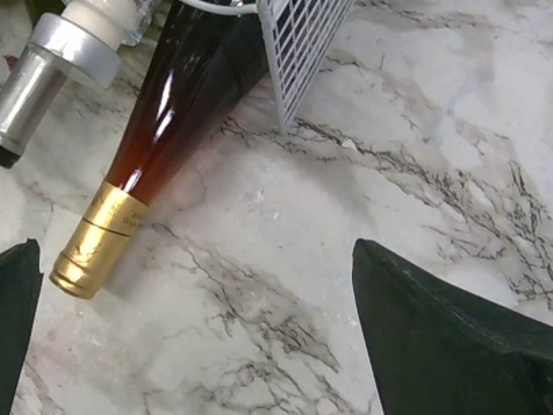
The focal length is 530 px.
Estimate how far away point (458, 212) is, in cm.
30.3
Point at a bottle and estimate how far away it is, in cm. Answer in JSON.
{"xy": [208, 61], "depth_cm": 28.5}
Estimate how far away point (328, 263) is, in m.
0.308
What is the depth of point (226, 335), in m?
0.307
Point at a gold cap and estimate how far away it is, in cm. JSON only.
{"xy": [112, 218], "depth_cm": 28.7}
